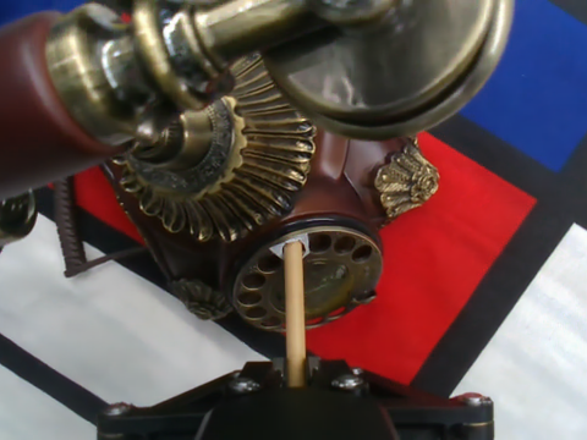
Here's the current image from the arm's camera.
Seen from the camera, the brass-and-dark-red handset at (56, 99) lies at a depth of 105 mm.
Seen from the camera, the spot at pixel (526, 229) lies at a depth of 351 mm.
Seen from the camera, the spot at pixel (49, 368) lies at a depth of 412 mm.
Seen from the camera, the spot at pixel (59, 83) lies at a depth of 104 mm.
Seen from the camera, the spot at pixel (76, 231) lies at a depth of 386 mm.
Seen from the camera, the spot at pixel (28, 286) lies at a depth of 405 mm.
